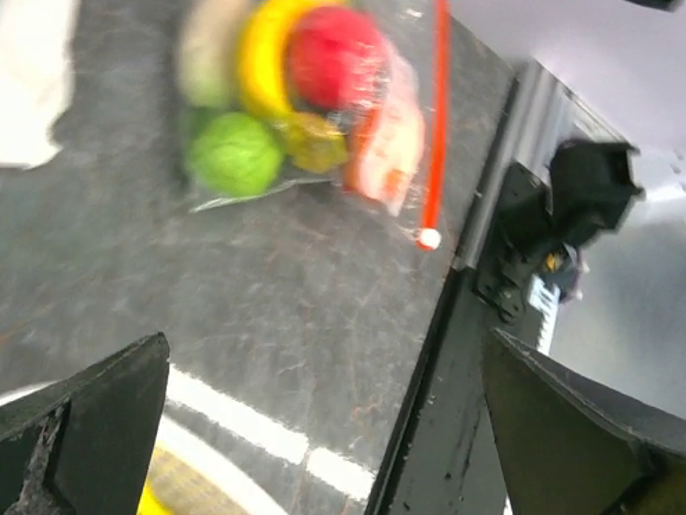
<question>For the zip-top bag seen at x=408, y=38, what's the left/right correction for the gripper?
1: left: 75 mm 2: right: 75 mm</question>
<answer>2</answer>
<question>What is the projected distance from the fingertips to the zip-top bag seen at x=408, y=38 along the approach direction?
1: 232 mm 2: 395 mm</question>
<answer>2</answer>
